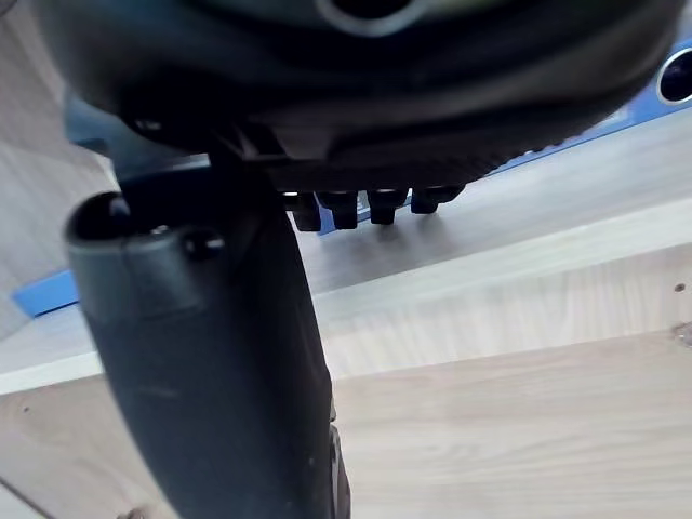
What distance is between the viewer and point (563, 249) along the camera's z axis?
113mm

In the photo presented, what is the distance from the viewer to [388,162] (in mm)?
64

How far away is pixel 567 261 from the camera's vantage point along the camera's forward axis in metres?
0.116

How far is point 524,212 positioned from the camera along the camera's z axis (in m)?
0.134

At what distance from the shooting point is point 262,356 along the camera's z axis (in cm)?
5.8

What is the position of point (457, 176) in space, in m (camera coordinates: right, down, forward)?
(0.023, -0.019, 0.071)

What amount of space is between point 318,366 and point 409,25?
0.068 m

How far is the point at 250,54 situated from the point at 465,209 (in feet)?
0.448

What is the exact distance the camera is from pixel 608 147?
0.177 meters

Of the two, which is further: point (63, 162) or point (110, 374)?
point (63, 162)

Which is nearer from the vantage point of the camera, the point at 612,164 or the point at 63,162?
the point at 612,164

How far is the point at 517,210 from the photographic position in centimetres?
14.0

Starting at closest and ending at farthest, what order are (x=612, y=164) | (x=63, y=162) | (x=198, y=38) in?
(x=198, y=38) → (x=612, y=164) → (x=63, y=162)

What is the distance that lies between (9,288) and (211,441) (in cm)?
55.1

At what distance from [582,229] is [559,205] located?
0.082 ft

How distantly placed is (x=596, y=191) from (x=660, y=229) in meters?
0.029

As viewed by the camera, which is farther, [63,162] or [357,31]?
[63,162]

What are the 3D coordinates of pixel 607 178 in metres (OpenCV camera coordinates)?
(0.109, -0.036, 0.140)

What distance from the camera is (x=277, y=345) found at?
6.1 cm

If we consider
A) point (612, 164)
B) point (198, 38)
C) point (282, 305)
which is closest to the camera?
point (198, 38)

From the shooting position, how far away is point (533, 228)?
11.8cm

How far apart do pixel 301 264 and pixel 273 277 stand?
0.051ft

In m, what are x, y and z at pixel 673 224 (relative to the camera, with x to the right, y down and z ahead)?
(0.108, -0.013, 0.109)
